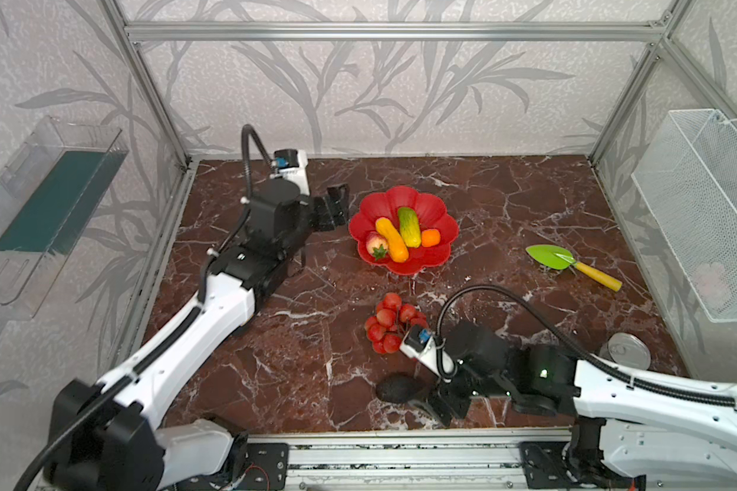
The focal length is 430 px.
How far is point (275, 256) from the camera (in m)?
0.605
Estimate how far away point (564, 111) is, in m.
1.174
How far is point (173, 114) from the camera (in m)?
1.153
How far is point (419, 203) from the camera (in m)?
1.091
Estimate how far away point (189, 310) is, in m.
0.503
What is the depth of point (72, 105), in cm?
83.2
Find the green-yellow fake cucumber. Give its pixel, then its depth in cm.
(408, 220), 104.4 cm
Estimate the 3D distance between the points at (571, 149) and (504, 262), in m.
0.471
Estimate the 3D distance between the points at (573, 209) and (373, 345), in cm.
64.0
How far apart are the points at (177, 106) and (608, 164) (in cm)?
120.2
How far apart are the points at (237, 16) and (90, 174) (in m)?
0.472
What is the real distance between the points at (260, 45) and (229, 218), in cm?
43.4
